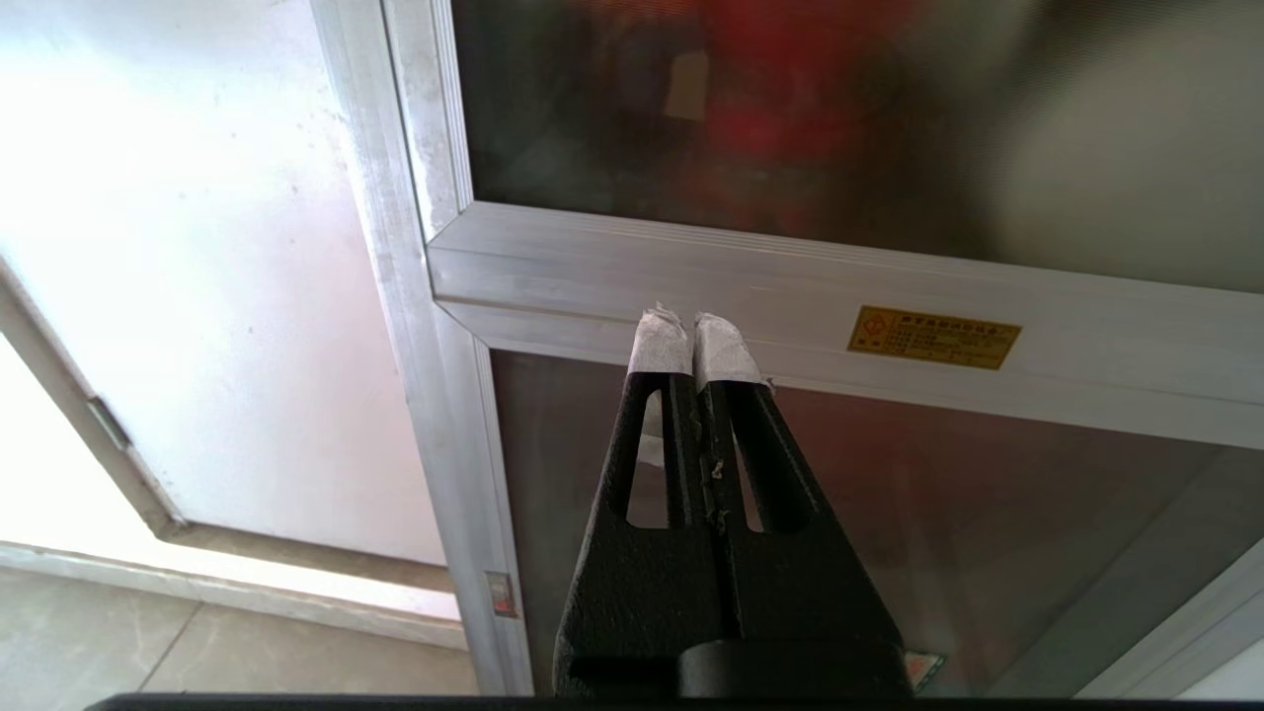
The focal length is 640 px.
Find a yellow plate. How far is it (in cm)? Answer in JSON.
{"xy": [933, 337], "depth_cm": 36.8}
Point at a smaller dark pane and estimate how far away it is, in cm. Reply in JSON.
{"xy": [938, 534], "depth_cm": 48.2}
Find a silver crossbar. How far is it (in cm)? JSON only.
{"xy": [790, 297], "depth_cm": 36.8}
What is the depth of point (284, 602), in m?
1.13
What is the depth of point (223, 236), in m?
0.68
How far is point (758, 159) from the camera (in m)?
0.32
